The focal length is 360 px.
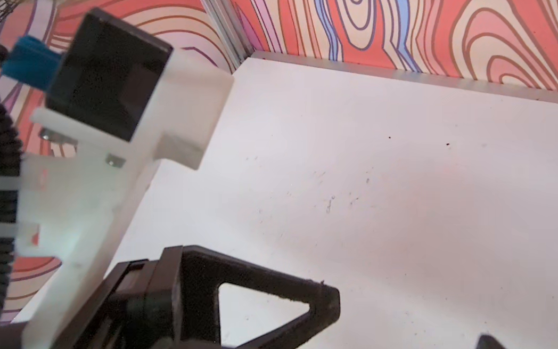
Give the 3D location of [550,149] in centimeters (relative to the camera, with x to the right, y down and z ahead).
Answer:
(28.8, -2.4, 34.3)

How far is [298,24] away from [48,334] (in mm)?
567

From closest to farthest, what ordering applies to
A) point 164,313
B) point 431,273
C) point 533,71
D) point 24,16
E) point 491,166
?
point 164,313 → point 431,273 → point 491,166 → point 533,71 → point 24,16

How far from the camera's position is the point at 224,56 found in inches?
27.33

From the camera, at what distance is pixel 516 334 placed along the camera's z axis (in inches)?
10.60

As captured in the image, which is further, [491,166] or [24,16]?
[24,16]

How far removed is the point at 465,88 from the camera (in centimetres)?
43.4

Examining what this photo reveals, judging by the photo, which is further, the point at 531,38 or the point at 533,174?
the point at 531,38

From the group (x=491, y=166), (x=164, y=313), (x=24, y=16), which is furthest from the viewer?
(x=24, y=16)

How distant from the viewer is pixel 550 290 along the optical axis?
0.904ft

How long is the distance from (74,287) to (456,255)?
306mm

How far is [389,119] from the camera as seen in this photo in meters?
0.45

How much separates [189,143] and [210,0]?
0.59 meters

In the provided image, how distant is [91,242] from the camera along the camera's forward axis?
12.4cm

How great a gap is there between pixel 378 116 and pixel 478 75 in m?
0.15

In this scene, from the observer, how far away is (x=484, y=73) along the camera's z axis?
1.454ft

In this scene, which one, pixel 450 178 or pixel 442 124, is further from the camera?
pixel 442 124

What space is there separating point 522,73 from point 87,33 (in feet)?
1.57

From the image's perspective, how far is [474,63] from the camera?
1.457 feet

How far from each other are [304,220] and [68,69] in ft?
1.05

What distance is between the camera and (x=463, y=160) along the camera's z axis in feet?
1.23

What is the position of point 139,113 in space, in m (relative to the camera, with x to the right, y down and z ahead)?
(-0.044, -0.019, 0.120)

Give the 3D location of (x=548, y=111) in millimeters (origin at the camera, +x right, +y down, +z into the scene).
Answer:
(308, -67, 368)
